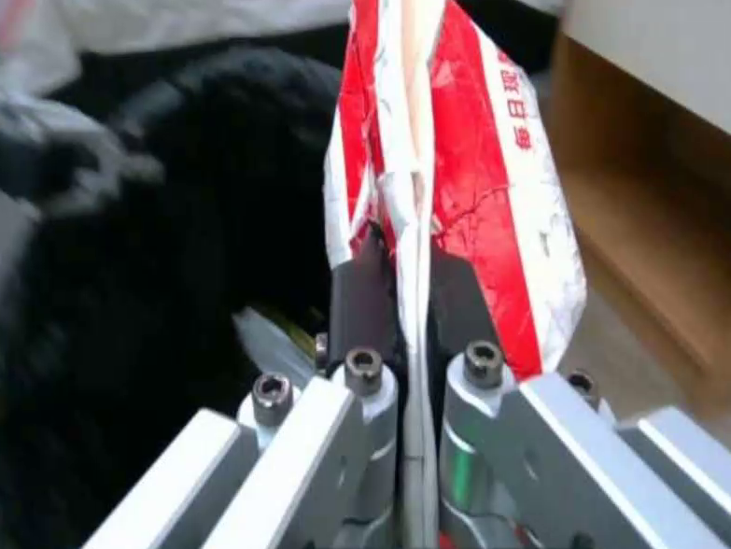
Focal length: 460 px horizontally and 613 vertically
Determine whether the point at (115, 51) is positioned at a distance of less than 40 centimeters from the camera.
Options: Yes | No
No
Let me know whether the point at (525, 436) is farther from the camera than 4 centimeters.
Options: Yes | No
Yes
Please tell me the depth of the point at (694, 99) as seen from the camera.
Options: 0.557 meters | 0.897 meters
0.557 meters
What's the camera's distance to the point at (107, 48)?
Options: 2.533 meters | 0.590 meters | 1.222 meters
0.590 meters
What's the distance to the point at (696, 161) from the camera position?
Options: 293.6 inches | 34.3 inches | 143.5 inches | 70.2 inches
34.3 inches
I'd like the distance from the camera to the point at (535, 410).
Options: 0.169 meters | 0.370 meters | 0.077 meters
0.077 meters
